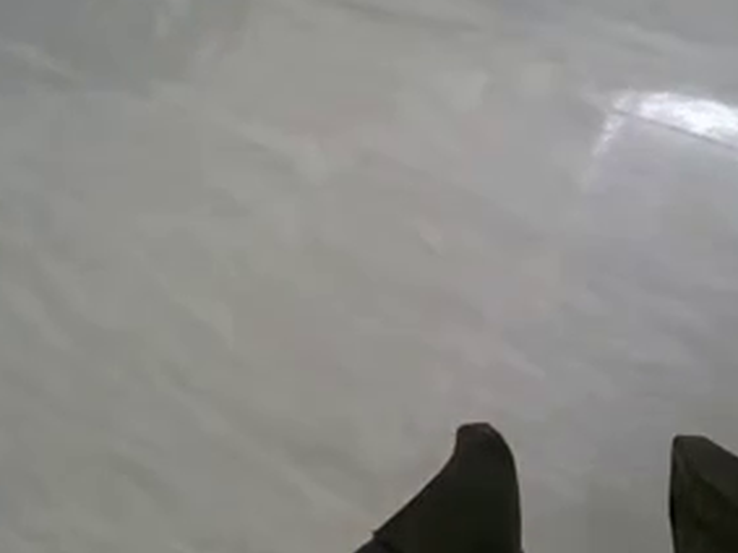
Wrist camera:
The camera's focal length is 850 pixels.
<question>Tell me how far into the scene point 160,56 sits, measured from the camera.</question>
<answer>approximately 21.7 cm</answer>
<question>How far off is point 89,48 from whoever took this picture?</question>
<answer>approximately 22.7 cm</answer>
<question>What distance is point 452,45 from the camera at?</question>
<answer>approximately 18.4 cm</answer>
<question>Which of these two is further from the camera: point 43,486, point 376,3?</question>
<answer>point 43,486</answer>
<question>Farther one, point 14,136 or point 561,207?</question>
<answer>point 14,136</answer>
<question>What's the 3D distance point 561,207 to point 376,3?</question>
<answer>approximately 6.3 cm</answer>
